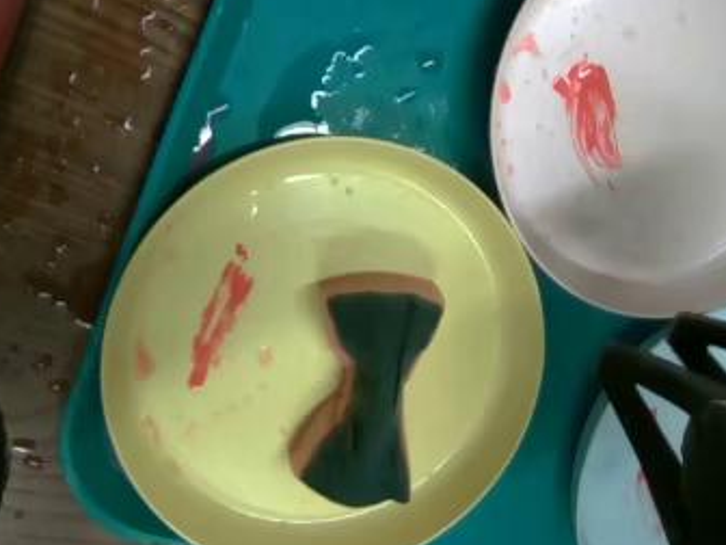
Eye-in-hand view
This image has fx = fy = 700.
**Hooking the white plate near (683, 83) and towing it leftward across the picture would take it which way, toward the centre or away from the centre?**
toward the centre

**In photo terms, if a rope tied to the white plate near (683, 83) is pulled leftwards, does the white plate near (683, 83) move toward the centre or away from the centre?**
toward the centre

